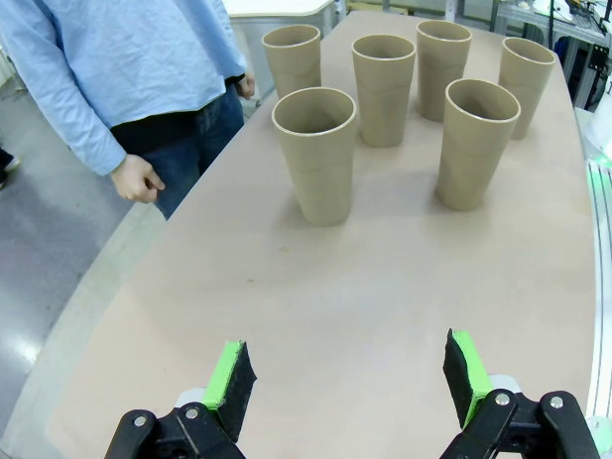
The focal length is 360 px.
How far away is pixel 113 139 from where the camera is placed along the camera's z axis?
1.881 ft

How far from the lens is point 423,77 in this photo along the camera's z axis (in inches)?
20.54

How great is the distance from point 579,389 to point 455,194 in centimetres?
29.0

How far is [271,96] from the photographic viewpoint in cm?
67.9

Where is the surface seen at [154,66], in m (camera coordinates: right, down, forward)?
(-0.271, -0.291, 0.558)

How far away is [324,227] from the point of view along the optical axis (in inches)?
18.34

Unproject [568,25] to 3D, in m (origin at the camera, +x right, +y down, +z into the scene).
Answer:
(1.297, -1.028, 1.225)

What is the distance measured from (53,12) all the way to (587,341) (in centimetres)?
88.7

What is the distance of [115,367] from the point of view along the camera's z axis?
37.9 centimetres

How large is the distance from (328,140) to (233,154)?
282mm

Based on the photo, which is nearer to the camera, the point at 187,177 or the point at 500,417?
the point at 500,417

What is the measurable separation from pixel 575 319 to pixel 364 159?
0.375 m

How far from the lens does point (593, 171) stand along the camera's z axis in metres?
0.636

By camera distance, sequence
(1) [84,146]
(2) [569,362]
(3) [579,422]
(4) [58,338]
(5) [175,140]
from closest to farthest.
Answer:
1. (3) [579,422]
2. (2) [569,362]
3. (1) [84,146]
4. (5) [175,140]
5. (4) [58,338]

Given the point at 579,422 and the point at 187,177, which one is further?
the point at 187,177

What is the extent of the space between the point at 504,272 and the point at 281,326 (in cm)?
27.7

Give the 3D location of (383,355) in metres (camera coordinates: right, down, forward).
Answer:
(0.081, 0.132, 0.357)

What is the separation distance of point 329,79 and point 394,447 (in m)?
0.644

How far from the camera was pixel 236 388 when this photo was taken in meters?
0.115

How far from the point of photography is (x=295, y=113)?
1.310 ft

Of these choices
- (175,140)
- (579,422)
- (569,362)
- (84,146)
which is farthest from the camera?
(175,140)

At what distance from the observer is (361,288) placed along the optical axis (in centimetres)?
40.8
